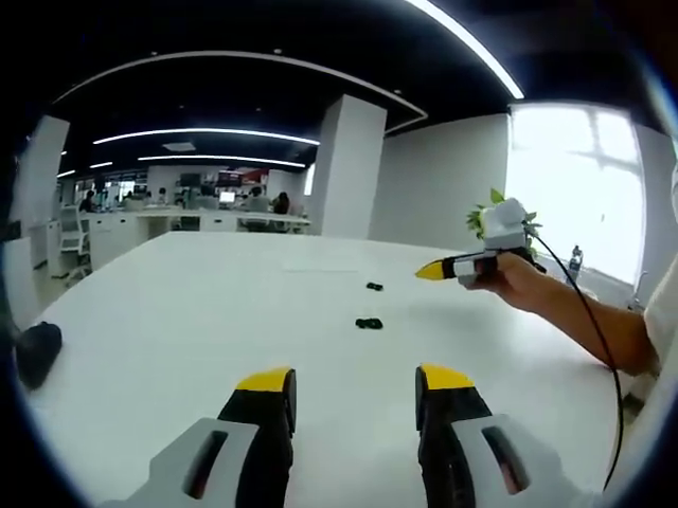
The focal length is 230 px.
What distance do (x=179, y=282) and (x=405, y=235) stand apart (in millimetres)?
3359

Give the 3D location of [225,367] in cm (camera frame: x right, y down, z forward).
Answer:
(-10.0, 8.3, 14.9)

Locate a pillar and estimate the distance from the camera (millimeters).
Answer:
(344, 169), 2946 millimeters

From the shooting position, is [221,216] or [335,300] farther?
[221,216]

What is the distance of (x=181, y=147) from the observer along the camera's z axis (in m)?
3.604

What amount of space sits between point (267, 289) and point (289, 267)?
0.134 meters

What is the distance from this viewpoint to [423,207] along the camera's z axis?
3075 mm

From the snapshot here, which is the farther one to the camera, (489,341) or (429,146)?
(429,146)

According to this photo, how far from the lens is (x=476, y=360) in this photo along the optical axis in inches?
8.24

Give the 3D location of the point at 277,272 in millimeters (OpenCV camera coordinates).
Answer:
(-132, 13, 403)

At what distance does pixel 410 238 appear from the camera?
3.293m

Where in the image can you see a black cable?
[602,331]

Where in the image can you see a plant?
(495, 198)

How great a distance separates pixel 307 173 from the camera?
498.9 centimetres

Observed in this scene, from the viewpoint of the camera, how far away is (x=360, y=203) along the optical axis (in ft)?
10.465

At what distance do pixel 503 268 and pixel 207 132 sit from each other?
539.3 centimetres

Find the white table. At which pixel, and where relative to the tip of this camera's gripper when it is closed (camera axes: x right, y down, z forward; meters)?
(180, 318), offset (-0.182, 0.007, 0.068)

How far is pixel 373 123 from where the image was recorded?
2935 mm

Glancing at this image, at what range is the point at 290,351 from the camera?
0.630ft

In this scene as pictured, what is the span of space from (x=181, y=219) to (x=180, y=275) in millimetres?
2666

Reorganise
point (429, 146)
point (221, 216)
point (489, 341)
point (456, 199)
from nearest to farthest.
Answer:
1. point (489, 341)
2. point (221, 216)
3. point (456, 199)
4. point (429, 146)
